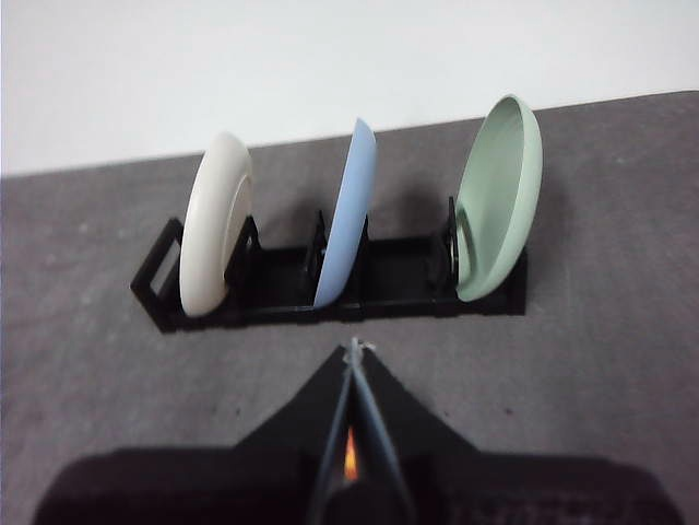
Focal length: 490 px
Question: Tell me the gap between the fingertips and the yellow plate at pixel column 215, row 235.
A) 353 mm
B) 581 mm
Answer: A

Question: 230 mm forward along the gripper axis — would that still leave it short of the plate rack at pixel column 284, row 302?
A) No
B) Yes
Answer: B

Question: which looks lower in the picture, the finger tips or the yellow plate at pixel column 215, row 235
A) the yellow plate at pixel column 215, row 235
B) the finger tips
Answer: B

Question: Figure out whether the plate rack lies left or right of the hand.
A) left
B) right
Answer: A

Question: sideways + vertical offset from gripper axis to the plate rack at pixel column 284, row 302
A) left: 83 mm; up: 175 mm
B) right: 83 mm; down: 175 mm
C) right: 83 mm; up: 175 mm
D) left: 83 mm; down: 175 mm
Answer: D

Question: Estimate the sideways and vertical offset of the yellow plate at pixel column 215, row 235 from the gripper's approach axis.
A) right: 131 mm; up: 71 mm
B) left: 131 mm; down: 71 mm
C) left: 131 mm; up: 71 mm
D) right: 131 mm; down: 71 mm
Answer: B

